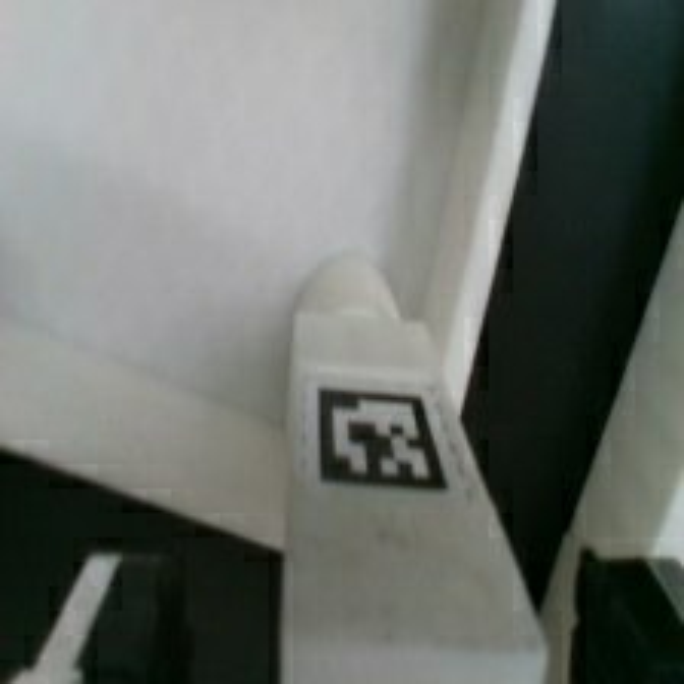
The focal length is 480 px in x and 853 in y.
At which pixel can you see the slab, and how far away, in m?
(215, 184), 0.135 m

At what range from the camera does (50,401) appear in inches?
4.92

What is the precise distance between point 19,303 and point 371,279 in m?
0.100

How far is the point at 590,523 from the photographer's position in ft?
0.527

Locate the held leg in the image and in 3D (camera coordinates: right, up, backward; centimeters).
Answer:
(383, 459), at (0.6, -1.1, -7.8)

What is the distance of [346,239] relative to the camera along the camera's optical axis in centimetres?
14.1

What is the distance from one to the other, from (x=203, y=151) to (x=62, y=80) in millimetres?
37

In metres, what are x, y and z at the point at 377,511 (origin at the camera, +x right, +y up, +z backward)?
(0.004, -0.014, -0.069)

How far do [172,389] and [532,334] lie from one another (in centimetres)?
11.1

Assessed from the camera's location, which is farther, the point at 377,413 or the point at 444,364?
the point at 444,364

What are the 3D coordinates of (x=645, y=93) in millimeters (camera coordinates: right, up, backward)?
(87, 40, -141)

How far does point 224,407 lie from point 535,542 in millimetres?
109

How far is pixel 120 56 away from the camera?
126 millimetres

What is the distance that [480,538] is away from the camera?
67mm

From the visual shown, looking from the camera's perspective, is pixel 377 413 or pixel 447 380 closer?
pixel 377 413

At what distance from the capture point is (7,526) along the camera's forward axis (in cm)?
15.1

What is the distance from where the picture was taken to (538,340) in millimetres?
153

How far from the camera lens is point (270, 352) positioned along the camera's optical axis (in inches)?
5.74
